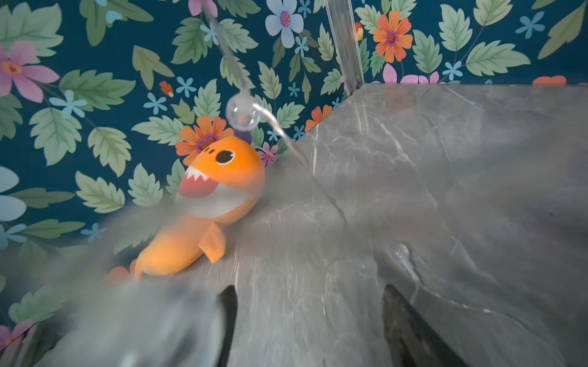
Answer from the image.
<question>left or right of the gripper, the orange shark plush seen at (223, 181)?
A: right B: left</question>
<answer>B: left</answer>
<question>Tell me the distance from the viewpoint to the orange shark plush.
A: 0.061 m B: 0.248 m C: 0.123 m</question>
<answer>B: 0.248 m</answer>
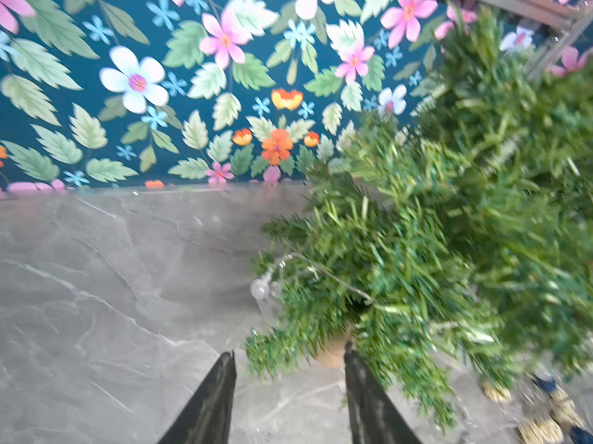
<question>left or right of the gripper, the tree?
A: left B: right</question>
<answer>B: right</answer>
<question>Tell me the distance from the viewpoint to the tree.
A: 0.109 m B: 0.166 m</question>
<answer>B: 0.166 m</answer>
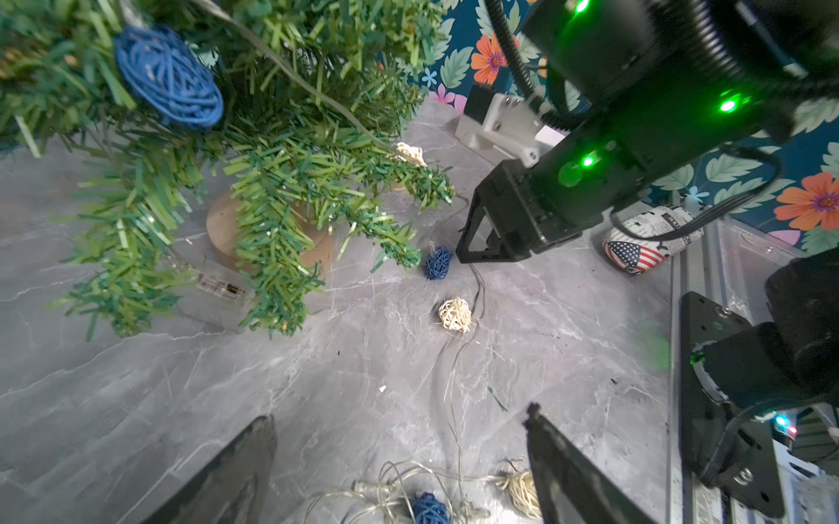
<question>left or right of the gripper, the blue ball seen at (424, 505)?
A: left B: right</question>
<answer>B: right</answer>
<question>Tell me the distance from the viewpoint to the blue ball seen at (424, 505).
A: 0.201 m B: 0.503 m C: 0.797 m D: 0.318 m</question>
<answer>A: 0.201 m</answer>
